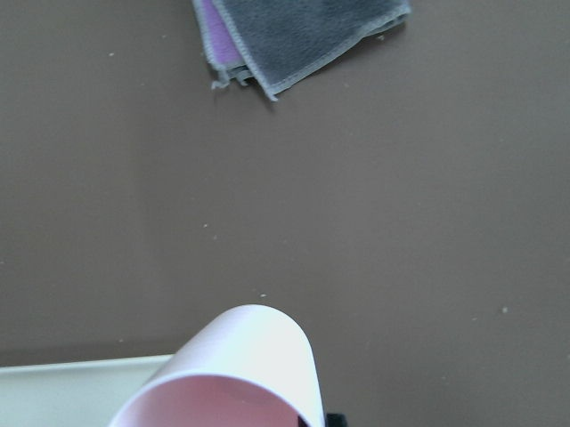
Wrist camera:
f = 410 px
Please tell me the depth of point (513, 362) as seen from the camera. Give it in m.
0.254 m or so.
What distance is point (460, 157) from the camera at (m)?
About 0.258 m from the camera.
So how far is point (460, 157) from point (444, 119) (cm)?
Estimated: 2.5 cm.
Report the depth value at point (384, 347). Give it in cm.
26.6 cm or so.
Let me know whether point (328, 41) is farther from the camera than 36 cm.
no
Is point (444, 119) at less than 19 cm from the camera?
no
